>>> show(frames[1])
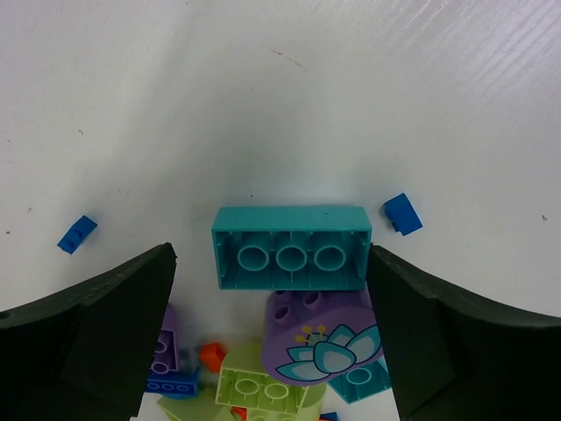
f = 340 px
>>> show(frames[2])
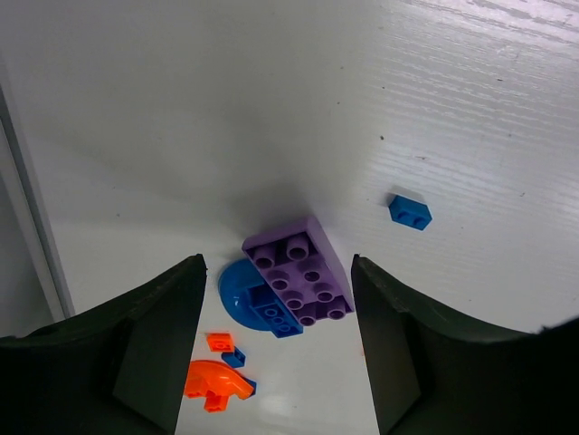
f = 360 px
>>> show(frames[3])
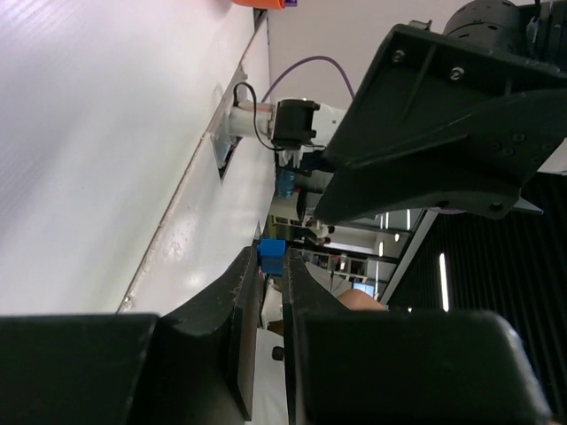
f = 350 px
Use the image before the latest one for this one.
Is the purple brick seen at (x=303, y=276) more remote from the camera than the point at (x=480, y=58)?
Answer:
Yes
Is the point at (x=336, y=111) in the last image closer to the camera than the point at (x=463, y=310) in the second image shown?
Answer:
No
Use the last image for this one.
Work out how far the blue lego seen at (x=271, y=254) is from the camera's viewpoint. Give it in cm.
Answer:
13.4
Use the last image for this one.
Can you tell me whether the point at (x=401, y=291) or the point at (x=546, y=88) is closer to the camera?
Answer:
point at (x=546, y=88)
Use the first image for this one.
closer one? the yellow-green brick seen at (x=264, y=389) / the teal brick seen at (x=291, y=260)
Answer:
teal brick
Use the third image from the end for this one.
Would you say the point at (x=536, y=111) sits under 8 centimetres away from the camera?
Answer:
No
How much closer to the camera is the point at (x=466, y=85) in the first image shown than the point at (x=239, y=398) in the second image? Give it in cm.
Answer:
17.4
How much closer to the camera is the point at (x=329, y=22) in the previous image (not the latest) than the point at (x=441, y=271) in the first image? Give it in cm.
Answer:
5.6
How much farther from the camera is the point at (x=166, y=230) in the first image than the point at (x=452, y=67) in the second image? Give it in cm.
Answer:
4.2
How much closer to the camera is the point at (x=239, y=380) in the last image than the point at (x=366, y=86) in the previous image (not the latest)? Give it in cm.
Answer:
4.0
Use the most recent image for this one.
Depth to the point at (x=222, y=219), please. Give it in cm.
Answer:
69.9
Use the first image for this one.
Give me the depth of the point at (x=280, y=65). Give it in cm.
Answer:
12.8
